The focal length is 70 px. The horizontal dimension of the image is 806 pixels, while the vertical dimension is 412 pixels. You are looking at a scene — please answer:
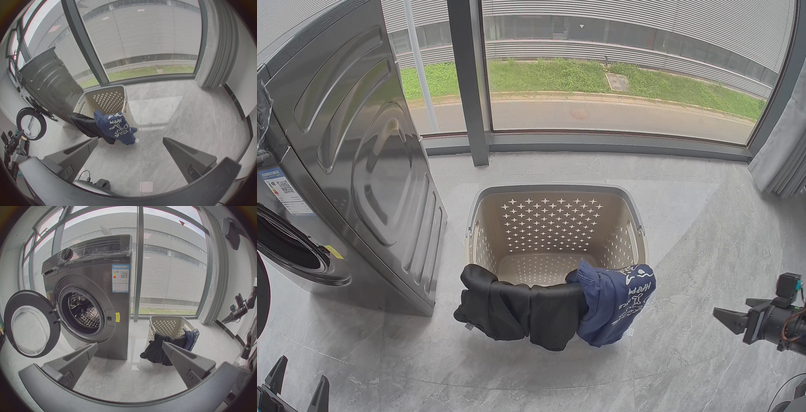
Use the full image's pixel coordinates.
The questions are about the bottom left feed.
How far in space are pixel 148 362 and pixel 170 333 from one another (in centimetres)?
39.3

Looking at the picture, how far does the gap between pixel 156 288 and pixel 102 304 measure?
3.157 feet

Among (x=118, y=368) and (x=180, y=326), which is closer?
(x=118, y=368)

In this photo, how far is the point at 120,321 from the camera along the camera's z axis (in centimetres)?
34.3

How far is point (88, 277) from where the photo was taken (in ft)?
0.84

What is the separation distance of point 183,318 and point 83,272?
2.769 feet

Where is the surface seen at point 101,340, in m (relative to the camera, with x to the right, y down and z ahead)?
(-0.184, 0.213, 0.426)

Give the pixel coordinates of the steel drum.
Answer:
(81, 311)

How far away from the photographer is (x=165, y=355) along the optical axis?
1.318 feet

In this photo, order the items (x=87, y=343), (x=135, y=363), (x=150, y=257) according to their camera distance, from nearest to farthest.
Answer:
(x=87, y=343), (x=135, y=363), (x=150, y=257)

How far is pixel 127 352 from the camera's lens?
0.47 metres

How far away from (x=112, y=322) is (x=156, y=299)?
967 millimetres

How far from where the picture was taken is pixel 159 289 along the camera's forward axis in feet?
3.40

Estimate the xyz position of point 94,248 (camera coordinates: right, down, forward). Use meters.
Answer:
(-0.132, -0.234, 0.199)

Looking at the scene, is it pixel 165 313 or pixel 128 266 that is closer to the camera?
pixel 128 266

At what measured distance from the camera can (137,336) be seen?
83.9 cm

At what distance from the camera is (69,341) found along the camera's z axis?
48.8 cm

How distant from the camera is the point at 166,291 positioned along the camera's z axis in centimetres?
104.4
